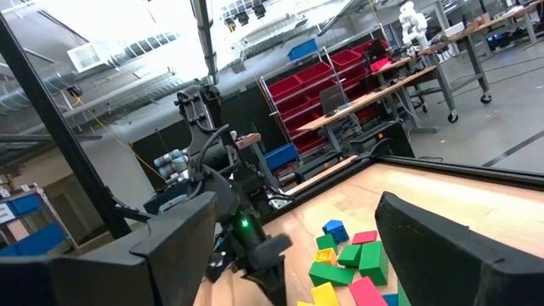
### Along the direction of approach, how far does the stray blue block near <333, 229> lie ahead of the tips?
I'd say 330 mm.

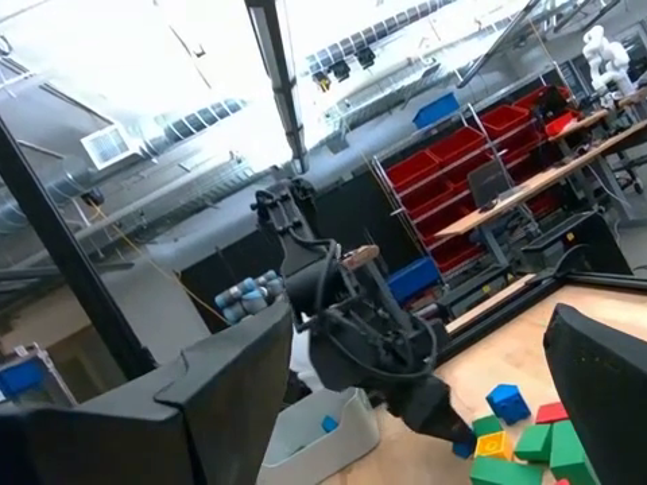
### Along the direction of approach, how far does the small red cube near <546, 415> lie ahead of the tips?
I'd say 264 mm.

